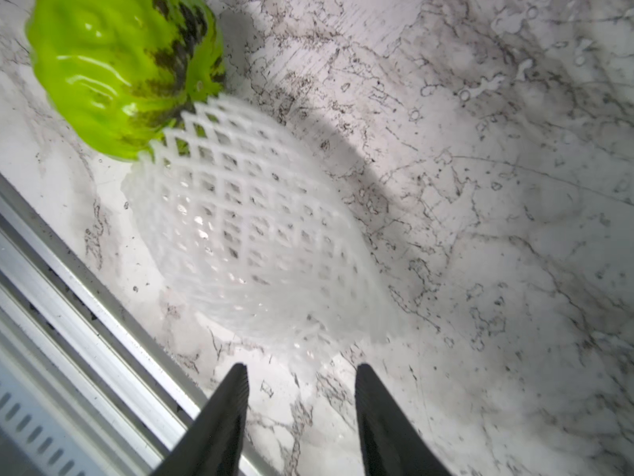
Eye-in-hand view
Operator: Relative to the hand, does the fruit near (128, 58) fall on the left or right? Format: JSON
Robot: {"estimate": "left"}
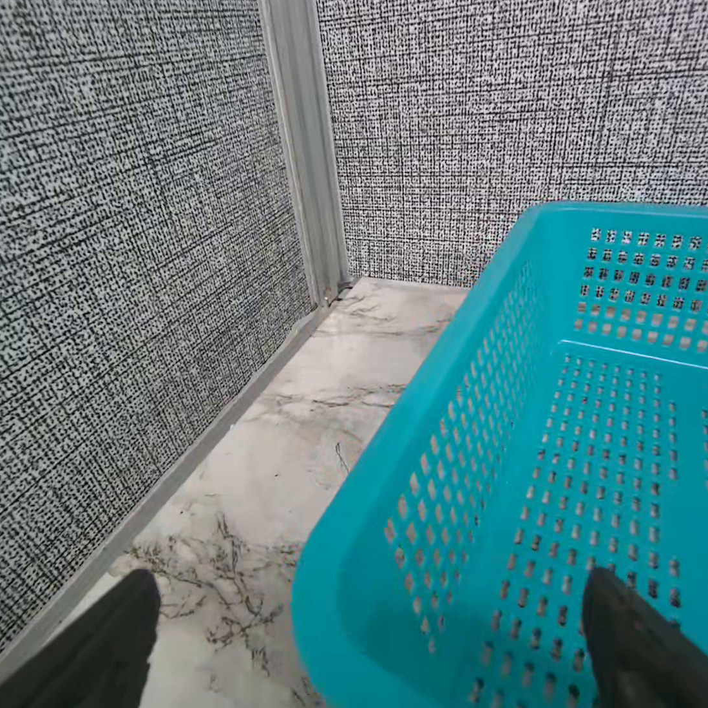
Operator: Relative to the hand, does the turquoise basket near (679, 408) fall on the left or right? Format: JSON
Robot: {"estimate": "right"}
